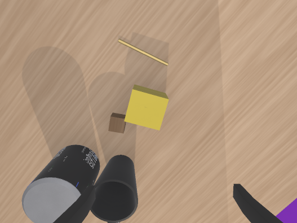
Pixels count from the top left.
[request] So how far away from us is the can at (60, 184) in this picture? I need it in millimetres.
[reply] 264mm.
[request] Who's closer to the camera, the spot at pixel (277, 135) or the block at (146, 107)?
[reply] The block at (146, 107).
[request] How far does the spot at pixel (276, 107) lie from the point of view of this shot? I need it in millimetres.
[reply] 358mm.
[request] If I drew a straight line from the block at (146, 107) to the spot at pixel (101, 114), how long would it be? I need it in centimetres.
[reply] 9.1cm.
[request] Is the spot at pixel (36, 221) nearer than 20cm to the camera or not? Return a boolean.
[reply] False
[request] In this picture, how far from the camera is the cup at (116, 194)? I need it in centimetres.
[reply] 34.4cm.
